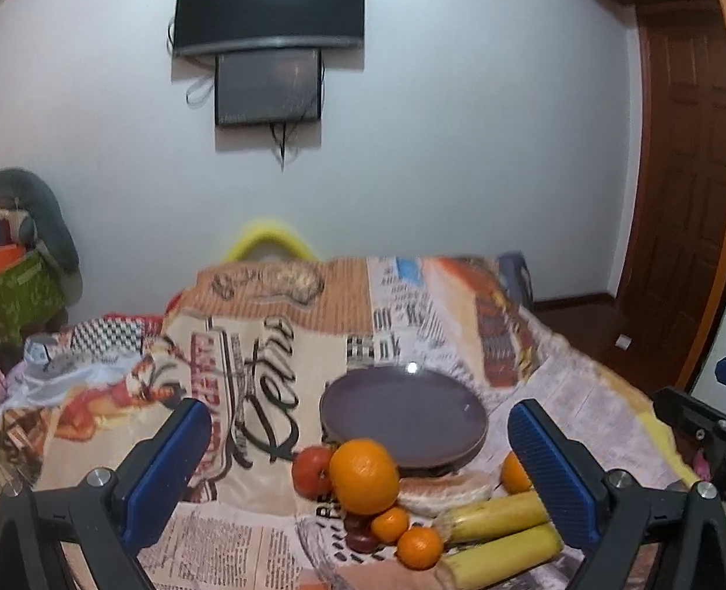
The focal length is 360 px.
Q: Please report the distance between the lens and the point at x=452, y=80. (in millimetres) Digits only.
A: 1304
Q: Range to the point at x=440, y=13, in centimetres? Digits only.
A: 116.4
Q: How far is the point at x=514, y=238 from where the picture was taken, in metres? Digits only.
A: 1.675
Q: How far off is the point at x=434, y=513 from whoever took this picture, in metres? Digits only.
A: 0.272
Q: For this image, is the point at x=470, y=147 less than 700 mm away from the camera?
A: no
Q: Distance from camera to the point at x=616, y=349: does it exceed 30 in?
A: yes
